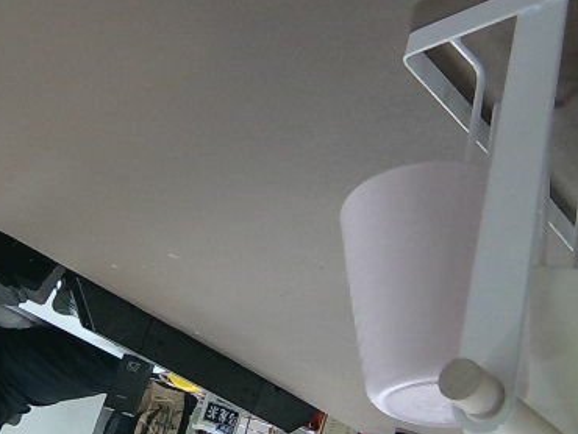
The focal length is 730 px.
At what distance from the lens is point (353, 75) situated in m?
0.38

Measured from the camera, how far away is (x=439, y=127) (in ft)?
1.29

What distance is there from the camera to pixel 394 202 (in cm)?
28.2

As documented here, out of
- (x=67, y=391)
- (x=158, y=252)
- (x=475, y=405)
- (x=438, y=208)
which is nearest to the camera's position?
(x=475, y=405)

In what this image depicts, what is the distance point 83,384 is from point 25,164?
117.9cm

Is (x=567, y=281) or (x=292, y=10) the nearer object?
(x=567, y=281)

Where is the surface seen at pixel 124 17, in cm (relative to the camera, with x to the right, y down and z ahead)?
(-8.7, -10.5, 38.4)

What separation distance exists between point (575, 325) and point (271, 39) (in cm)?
19.5

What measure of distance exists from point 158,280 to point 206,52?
1.252ft

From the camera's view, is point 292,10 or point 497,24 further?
point 292,10

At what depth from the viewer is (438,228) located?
26.9 cm

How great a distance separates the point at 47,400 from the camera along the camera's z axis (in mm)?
1688

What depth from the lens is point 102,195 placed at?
1.936 feet

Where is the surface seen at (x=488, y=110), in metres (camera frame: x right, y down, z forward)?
(0.098, -0.053, 0.371)

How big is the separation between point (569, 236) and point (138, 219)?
13.39 inches

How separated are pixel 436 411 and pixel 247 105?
8.58 inches

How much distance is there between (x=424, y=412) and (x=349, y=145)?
0.19 metres

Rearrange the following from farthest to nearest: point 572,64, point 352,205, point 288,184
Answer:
1. point 288,184
2. point 572,64
3. point 352,205

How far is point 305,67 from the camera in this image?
1.248 ft

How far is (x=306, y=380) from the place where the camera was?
892 mm

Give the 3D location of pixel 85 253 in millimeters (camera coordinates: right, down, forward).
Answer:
(-206, 37, 721)

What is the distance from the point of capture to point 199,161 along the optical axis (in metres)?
0.49

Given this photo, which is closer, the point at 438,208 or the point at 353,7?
the point at 438,208
